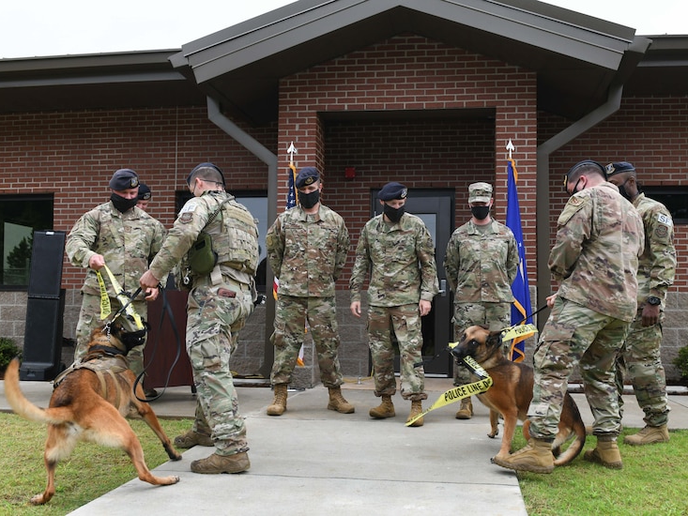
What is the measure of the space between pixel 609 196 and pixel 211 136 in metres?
6.05

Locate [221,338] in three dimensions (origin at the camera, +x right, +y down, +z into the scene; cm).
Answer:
(-77, 51, 417)

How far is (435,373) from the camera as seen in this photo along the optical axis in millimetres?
8448

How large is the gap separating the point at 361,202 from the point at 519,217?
7.42 feet

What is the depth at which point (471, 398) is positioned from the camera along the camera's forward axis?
643 cm

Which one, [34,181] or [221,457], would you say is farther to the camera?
[34,181]

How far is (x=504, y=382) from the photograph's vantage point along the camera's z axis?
444 centimetres

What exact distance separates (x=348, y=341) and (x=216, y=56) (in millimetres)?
3800

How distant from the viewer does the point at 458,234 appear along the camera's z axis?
623 cm

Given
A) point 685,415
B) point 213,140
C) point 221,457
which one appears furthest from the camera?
point 213,140

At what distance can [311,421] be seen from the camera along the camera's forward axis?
5.60 meters

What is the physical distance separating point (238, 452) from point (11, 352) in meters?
6.23

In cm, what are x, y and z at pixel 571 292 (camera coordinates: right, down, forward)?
(144, 22, 415)

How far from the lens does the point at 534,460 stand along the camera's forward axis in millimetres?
3989

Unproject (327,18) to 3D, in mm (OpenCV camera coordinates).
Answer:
(-179, -2546, 6989)

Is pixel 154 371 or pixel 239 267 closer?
pixel 239 267

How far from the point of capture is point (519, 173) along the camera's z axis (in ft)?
23.9

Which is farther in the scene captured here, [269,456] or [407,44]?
[407,44]

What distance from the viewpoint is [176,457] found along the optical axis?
435 cm

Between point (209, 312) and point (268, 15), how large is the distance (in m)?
4.28

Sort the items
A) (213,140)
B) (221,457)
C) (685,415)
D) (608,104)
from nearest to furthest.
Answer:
(221,457) → (685,415) → (608,104) → (213,140)

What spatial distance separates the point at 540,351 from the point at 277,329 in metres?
2.70

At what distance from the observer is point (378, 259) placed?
5917mm
